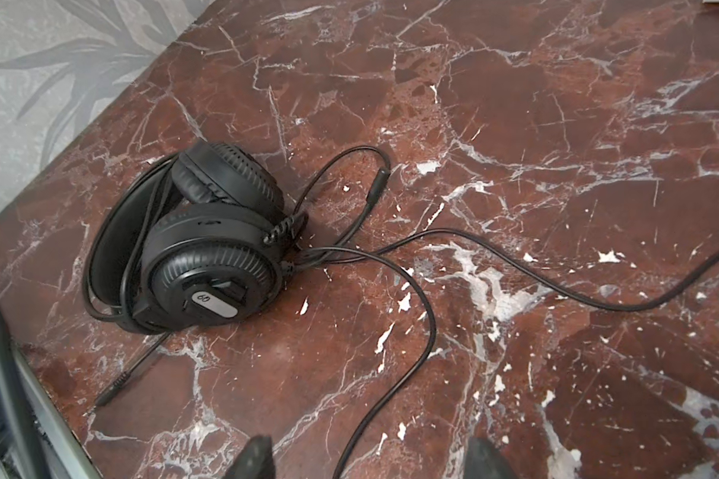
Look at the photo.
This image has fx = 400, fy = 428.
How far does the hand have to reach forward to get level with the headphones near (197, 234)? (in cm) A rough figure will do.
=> 18
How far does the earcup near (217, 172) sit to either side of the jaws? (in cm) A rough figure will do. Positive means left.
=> +11
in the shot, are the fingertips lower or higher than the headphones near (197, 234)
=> lower
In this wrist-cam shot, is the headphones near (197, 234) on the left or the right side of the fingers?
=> left
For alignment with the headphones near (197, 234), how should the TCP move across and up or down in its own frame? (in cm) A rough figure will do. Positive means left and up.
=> (+11, -4)
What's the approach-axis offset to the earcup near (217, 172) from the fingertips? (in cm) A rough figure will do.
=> 23
